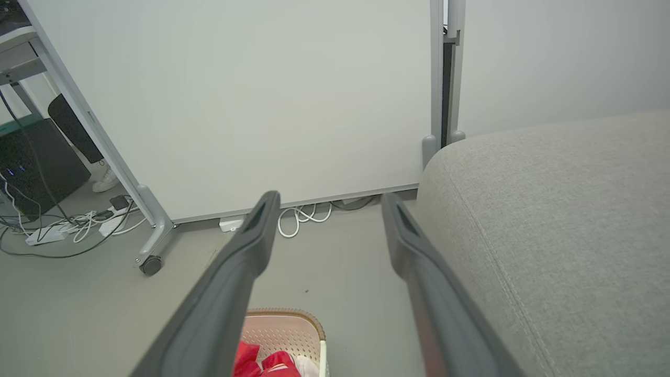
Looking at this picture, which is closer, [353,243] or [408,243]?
[408,243]

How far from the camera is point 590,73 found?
2.040 feet

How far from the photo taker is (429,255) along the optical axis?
0.07 m

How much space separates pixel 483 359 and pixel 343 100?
0.69m

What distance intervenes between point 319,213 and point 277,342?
483mm

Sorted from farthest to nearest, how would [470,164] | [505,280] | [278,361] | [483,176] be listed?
[278,361] > [470,164] > [483,176] > [505,280]

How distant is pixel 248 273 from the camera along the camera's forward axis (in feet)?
0.25

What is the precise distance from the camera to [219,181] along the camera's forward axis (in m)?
0.85

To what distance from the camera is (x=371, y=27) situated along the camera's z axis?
0.59 meters

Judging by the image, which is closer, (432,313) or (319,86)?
(432,313)

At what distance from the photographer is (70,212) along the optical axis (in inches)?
54.91

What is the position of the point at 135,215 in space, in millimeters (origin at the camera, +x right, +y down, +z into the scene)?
(-933, 143, 1191)

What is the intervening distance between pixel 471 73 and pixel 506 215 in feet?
1.64

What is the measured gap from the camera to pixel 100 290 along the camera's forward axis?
32.28 inches

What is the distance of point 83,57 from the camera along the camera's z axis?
64.2cm

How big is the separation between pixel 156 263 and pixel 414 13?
1048 mm

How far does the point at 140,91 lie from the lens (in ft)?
2.27

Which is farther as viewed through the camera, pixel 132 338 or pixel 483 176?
pixel 132 338

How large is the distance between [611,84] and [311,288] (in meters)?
0.96

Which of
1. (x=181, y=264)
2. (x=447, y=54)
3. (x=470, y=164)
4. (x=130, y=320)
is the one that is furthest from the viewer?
(x=181, y=264)

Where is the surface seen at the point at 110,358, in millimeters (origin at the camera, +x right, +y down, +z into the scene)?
(-559, 437, 608)

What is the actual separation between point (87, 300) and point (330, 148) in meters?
0.93

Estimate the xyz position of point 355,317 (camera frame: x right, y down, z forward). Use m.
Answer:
(0.053, 0.302, 0.584)
